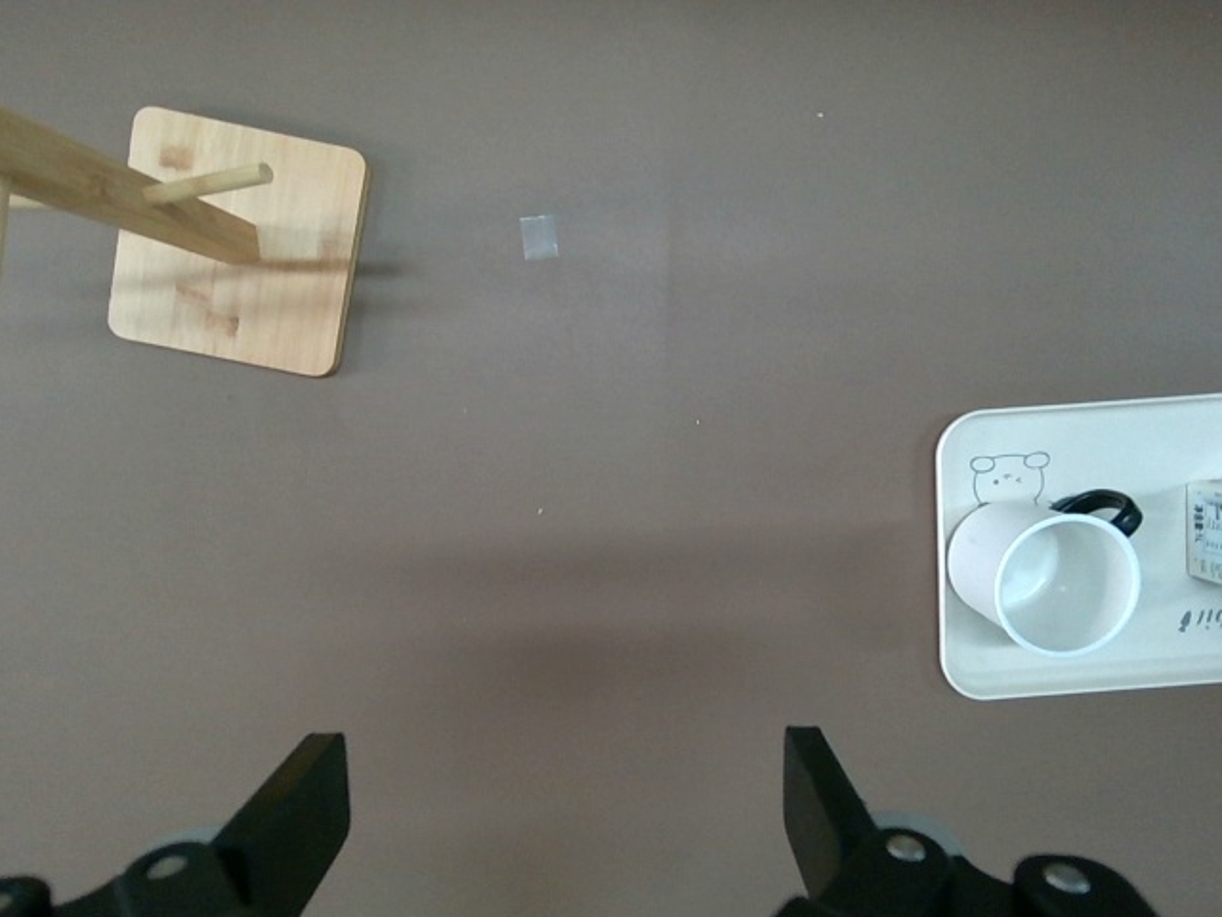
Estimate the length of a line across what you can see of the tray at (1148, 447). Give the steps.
Actual size: about 22.0 cm
Opposite edges: (1077, 406), (1084, 693)
Size in pixels = sqrt((1084 - 1077)^2 + (693 - 406)^2) = 287 px
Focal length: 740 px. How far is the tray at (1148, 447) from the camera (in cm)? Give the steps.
Depth = focal length * actual size / size in pixels = 740 * 22.0 / 287 = 56.7 cm
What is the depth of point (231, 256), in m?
0.49
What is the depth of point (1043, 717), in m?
0.57
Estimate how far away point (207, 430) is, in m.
0.53
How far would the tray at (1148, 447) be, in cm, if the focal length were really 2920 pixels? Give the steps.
Depth = focal length * actual size / size in pixels = 2920 * 22.0 / 287 = 223.8 cm
